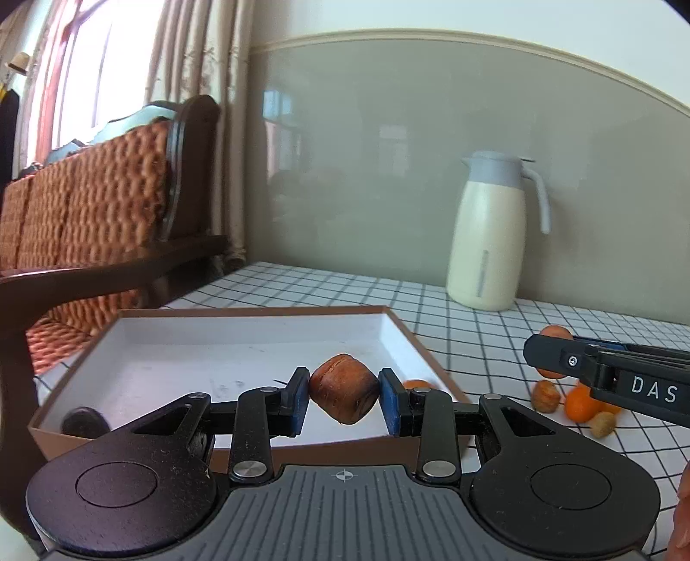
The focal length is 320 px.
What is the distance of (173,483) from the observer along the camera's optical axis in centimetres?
5.0

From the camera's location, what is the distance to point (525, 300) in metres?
0.59

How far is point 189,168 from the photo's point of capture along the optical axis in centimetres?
59.4

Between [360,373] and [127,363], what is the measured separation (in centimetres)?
29.8

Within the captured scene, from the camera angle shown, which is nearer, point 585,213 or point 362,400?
point 362,400

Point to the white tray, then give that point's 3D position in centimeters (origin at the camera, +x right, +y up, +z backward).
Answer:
(224, 345), at (-14.0, -5.5, -35.5)

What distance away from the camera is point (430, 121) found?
57.5 centimetres

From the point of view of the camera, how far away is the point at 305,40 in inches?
22.87

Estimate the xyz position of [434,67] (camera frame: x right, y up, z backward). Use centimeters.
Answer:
(18.9, 48.4, -53.2)

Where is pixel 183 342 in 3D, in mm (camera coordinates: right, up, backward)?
(-190, -52, -344)

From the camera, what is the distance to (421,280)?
67.7 cm

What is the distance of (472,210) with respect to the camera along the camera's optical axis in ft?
1.62

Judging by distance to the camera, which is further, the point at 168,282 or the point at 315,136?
the point at 315,136

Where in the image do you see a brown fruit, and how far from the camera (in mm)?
[343, 388], 132 mm

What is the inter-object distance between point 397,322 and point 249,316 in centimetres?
16.8

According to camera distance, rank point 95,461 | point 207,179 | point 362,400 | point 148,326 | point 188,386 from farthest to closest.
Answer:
point 207,179
point 148,326
point 188,386
point 362,400
point 95,461

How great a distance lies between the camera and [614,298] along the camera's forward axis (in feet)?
1.80

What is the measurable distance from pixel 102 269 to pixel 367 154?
21.58 inches

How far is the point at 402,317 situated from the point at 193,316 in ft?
0.97
